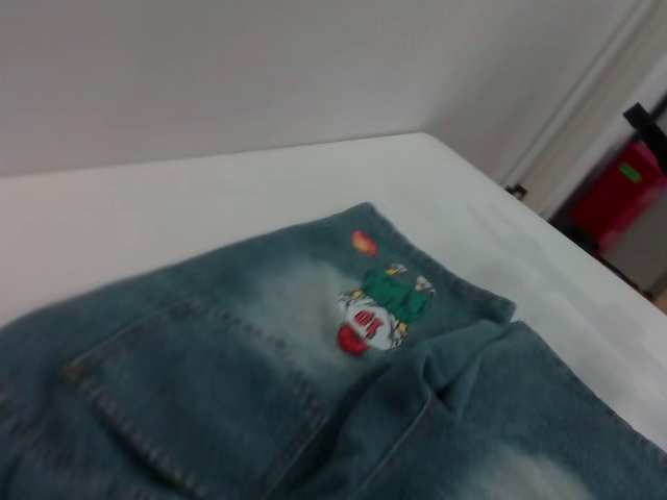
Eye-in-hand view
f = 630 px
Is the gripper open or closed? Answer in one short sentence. It isn't possible to tell, because the gripper's fingers can't be clearly seen in the photo.
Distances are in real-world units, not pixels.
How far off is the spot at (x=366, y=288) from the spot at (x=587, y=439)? Looks like 8.3 inches.
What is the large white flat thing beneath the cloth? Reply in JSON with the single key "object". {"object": "table"}
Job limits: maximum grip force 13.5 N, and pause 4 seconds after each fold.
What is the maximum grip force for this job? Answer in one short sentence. The maximum grip force is 13.5 N.
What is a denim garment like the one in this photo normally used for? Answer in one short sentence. It is normally worn as clothing.
